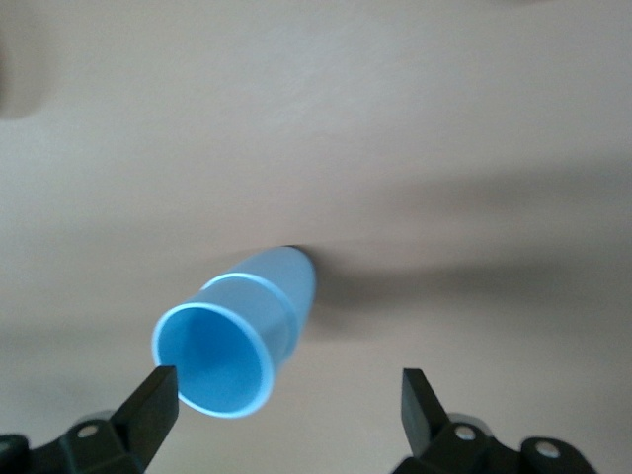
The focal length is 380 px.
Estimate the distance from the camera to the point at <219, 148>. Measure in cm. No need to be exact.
Around 35 cm.

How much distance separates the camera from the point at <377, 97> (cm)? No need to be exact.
Around 31 cm.

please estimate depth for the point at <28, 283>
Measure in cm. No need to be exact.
Around 46 cm.

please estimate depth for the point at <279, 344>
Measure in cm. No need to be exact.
Around 24 cm.

